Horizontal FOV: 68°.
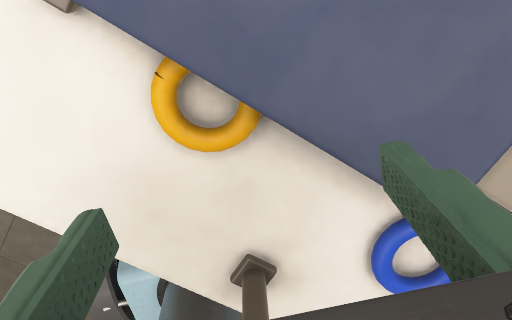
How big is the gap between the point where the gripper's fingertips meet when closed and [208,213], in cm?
12.7

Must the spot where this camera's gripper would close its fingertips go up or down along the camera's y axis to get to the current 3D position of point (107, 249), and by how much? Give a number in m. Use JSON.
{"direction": "down", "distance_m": 0.020}

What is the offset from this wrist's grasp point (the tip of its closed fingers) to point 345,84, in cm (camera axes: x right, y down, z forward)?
(5.2, -5.4, 4.5)

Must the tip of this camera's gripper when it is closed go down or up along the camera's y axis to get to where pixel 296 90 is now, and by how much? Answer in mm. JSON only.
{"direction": "up", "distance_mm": 52}

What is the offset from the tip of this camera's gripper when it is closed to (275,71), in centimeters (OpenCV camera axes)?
(1.5, -6.1, 4.3)

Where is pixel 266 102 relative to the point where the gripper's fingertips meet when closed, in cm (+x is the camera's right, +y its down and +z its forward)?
(1.1, -4.6, 4.9)

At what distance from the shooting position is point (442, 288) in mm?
61

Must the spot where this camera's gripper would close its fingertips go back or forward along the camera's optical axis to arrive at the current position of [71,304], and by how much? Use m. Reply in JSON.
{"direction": "back", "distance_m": 0.034}

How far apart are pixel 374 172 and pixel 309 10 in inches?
3.74

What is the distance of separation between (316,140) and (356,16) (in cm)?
6.6

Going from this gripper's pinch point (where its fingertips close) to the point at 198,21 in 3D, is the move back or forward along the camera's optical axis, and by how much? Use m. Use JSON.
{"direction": "forward", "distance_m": 0.035}

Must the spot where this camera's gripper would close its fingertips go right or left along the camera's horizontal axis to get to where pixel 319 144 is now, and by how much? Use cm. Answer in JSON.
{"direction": "right", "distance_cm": 4.0}

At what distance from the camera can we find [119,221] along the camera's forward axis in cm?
27.3

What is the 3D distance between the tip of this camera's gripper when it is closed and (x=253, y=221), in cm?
12.9

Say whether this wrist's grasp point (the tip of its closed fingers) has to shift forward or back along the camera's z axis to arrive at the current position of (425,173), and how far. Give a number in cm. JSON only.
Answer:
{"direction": "back", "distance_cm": 3.6}

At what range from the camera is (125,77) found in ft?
0.761

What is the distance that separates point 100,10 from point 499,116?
0.700 feet

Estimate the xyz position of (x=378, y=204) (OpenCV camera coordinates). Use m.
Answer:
(0.089, 0.032, 0.277)

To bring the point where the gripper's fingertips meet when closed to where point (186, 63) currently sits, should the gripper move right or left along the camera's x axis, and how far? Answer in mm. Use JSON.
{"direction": "left", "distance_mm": 30}

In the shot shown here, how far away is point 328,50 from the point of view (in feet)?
0.627
